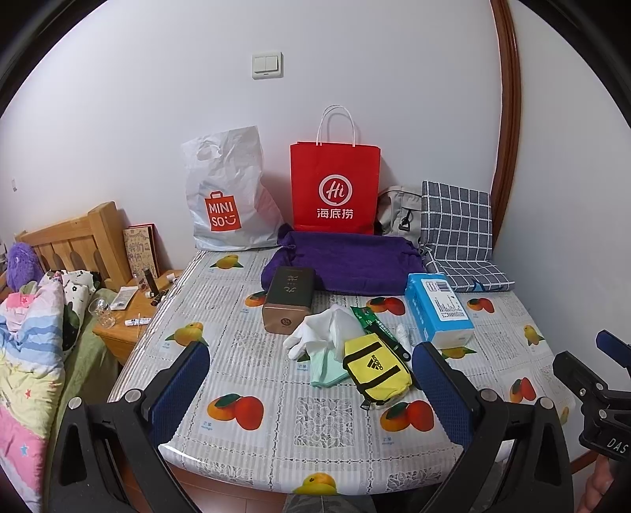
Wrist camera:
**Question:** Looking at this photo, what's the depth of the table located at column 275, row 402 (cm)?
**Answer:** 30.9

**Question:** Camera distance of the mint green cloth located at column 326, row 366 (cm)?
**Answer:** 35.0

**Question:** From this vantage point, how far off is the purple fabric bag located at column 343, row 260 (cm)?
**Answer:** 60.6

**Question:** Compute the depth of the blue tissue pack located at column 438, row 310 in camera coordinates. [cm]
**Answer:** 38.0

